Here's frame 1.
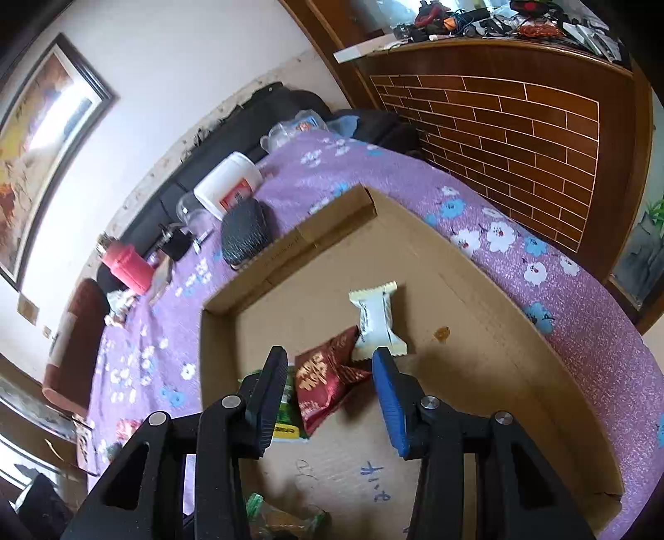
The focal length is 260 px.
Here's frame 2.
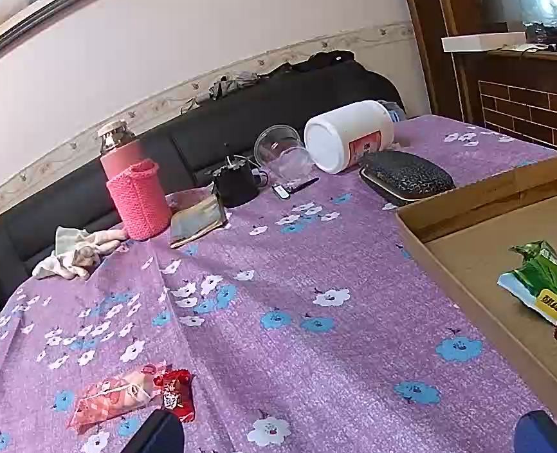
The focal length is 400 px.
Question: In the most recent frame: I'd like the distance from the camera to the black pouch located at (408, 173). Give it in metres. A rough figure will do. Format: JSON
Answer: {"result_m": 0.38}

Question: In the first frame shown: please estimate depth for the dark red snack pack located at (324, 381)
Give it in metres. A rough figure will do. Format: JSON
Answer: {"result_m": 0.14}

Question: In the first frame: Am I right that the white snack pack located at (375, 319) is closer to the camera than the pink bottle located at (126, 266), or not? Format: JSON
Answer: {"result": true}

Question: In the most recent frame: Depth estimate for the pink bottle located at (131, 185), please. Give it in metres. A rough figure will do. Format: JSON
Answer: {"result_m": 0.56}

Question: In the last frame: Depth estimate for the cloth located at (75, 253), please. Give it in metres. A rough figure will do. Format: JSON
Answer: {"result_m": 0.56}

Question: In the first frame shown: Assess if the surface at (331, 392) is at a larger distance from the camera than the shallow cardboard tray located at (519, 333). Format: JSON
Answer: {"result": true}

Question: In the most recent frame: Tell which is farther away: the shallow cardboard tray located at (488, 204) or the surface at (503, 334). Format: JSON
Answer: {"result": "shallow cardboard tray located at (488, 204)"}

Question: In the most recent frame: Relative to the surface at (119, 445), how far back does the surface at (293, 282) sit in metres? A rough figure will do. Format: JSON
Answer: {"result_m": 0.10}

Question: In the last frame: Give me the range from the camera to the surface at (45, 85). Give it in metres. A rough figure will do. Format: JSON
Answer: {"result_m": 1.46}

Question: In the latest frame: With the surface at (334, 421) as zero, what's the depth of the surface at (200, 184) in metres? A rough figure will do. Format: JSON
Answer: {"result_m": 1.29}

